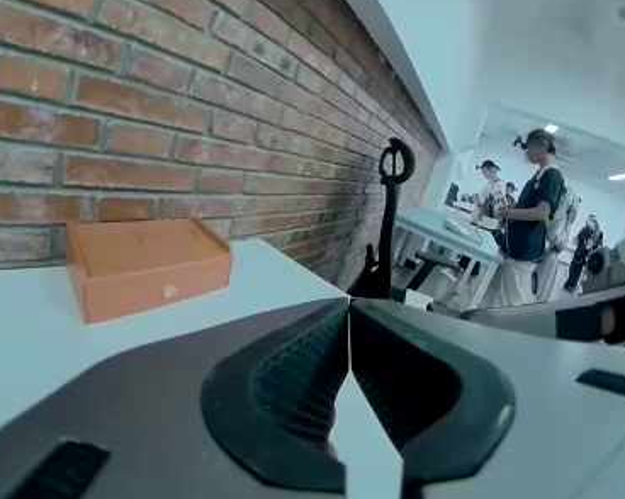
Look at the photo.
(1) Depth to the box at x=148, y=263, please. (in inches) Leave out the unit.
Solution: 13.9
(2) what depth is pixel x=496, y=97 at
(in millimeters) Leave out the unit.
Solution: 2061
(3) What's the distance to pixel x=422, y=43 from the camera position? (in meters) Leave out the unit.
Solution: 0.666
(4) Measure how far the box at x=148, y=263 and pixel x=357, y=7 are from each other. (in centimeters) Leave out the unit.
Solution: 72.7
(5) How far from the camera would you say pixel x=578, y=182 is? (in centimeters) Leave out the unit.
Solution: 270.9
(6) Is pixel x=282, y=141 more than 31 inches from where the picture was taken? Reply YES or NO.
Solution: NO
